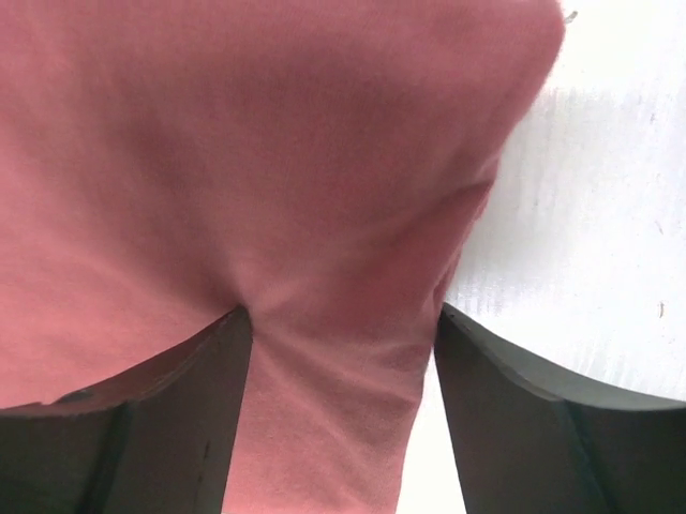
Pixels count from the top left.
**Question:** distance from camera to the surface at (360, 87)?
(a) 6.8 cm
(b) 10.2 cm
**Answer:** (b) 10.2 cm

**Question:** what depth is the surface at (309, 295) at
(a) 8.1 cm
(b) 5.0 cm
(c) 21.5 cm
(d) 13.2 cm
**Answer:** (d) 13.2 cm

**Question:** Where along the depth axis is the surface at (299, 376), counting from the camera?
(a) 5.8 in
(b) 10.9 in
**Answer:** (a) 5.8 in

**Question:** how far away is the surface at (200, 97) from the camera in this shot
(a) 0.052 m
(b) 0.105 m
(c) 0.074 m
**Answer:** (b) 0.105 m

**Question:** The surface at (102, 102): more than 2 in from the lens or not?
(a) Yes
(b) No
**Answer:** (a) Yes

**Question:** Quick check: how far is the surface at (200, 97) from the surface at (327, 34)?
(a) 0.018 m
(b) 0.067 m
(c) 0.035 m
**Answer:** (c) 0.035 m

